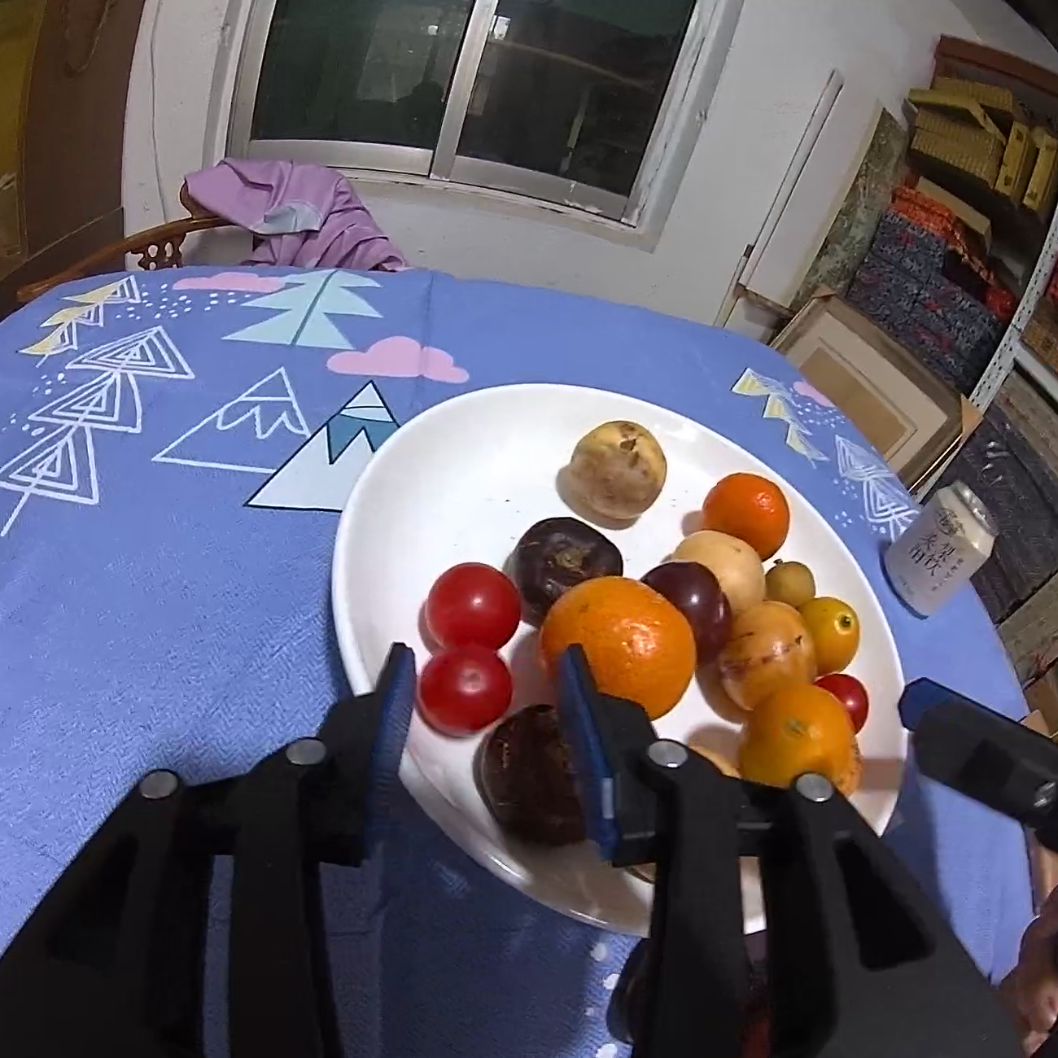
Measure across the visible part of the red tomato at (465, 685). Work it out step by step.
Physical size ≈ 2.5 cm
Endpoints: (465, 646), (465, 736)
Size in pixels = 736 - 646 = 90 px
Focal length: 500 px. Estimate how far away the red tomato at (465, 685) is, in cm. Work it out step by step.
Depth = focal length × physical size / size in pixels = 500 × 2.5 / 90 = 13.9 cm
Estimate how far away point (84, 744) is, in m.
0.113
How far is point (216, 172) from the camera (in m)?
0.648
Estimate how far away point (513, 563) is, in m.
0.181
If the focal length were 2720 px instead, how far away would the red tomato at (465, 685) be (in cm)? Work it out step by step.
Depth = focal length × physical size / size in pixels = 2720 × 2.5 / 90 = 75.6 cm
